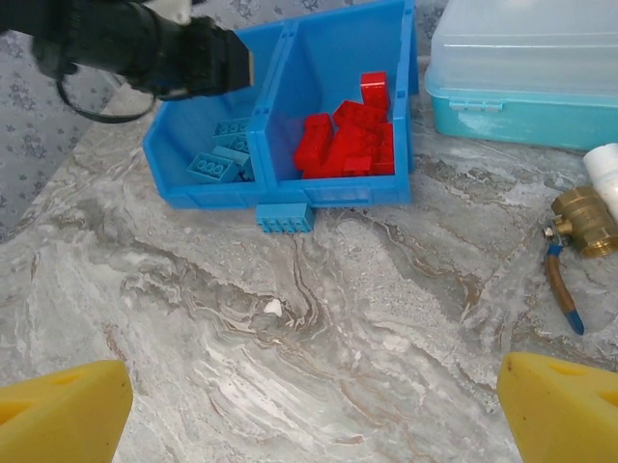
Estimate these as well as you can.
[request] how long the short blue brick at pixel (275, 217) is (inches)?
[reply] 2.6 inches.
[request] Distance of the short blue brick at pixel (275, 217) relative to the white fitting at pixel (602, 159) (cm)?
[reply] 32.3 centimeters.
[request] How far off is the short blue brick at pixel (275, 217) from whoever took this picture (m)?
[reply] 0.430 meters.
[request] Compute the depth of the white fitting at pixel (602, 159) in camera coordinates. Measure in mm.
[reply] 342 millimeters.
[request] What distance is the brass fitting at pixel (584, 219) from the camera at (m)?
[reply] 0.323 meters.
